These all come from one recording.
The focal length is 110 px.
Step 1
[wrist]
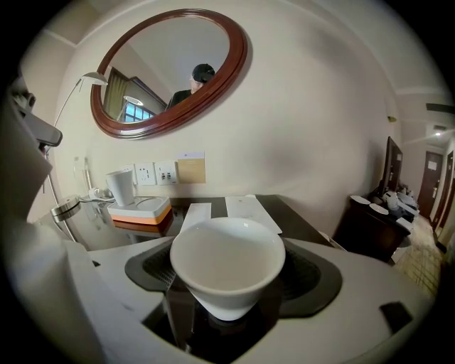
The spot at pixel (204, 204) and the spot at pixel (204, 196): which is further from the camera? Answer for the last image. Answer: I think the spot at pixel (204, 196).
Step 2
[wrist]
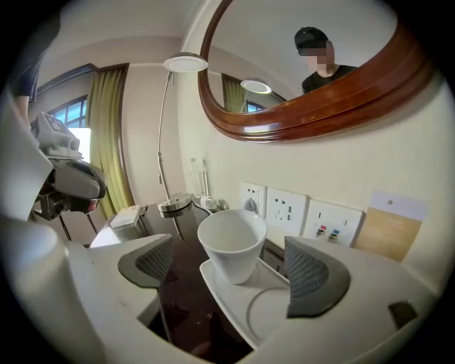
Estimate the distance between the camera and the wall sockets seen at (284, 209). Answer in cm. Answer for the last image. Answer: Somewhere near 21 cm.
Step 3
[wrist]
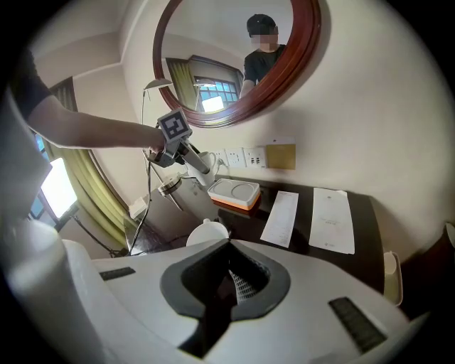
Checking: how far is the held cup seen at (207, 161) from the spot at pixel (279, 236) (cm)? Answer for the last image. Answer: Roughly 28 cm in a straight line.
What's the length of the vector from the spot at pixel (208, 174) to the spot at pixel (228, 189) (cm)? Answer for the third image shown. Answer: Just about 10 cm.
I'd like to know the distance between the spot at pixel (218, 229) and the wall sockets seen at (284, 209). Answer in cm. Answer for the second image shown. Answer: Around 14 cm.
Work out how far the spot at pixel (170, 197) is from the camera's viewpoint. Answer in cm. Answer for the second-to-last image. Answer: Estimated at 54 cm.
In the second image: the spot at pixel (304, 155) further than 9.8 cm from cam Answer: Yes
